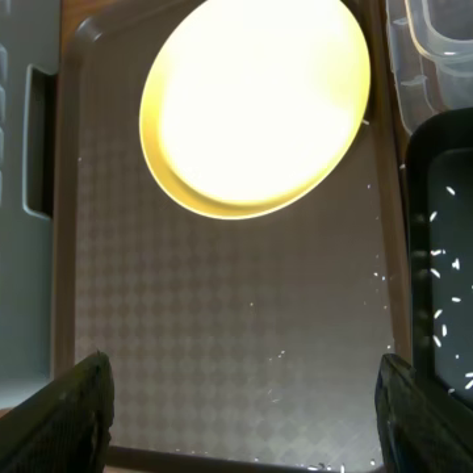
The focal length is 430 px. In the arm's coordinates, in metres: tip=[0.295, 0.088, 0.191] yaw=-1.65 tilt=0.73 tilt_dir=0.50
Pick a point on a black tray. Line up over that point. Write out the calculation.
Black tray: at (451, 162)
Spot straight below the gripper: (378, 335)
Error right in the picture ≈ 0.049 m
Error up in the picture ≈ 0.106 m
Picture right, in the arm's axes = (cos(yaw), sin(yaw)) = (cos(-1.65), sin(-1.65)) = (-0.079, -0.997)
Picture up, in the arm's axes = (-sin(yaw), cos(yaw)) = (0.997, -0.079)
Move = error right · picture right + error up · picture up = 0.049 · (-0.079, -0.997) + 0.106 · (0.997, -0.079) = (0.102, -0.057) m
New position = tip + move = (0.295, 0.088) + (0.102, -0.057) = (0.397, 0.031) m
Length of the move = √(0.102² + (-0.057)²) = 0.117 m
Lined up already (within 0.02 m)? 0.117 ≥ 0.02, so no
